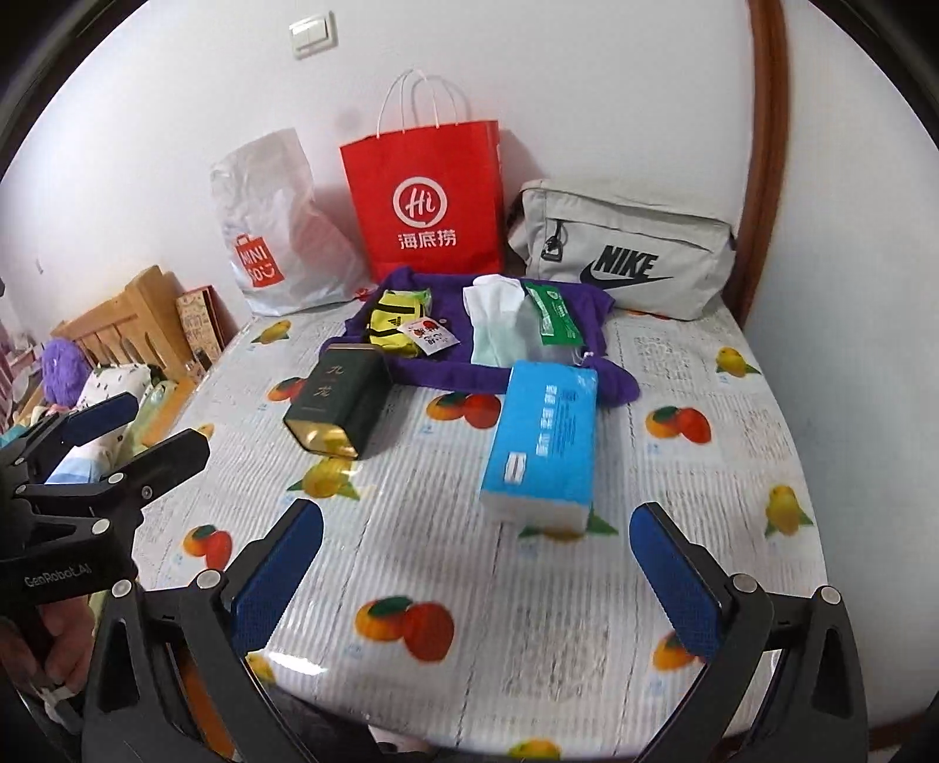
To tow the grey pouch at pixel (622, 253) toward the nearer side edge of the picture, do you pull it left? Answer in JSON. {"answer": "no"}
If the camera focused exactly on the grey pouch at pixel (622, 253), would the blue tissue pack at pixel (543, 435) be blurred because it lies in front of the focus or behind the focus? Answer in JSON. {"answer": "in front of the focus"}
